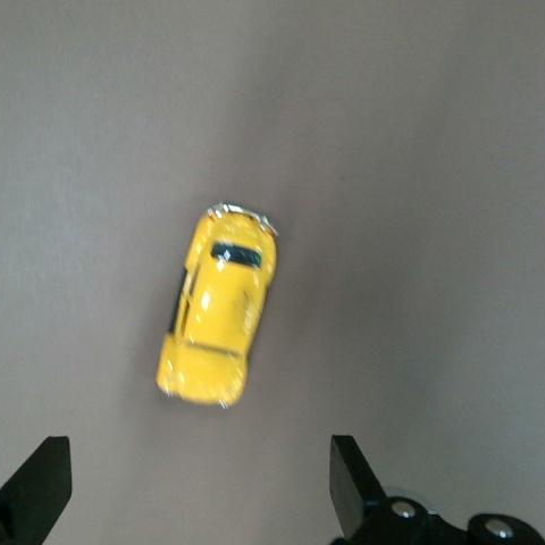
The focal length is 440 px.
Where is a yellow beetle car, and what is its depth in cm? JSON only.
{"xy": [232, 252], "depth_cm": 22.5}
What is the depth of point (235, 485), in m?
0.273
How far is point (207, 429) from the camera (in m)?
0.267
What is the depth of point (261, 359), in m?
0.264
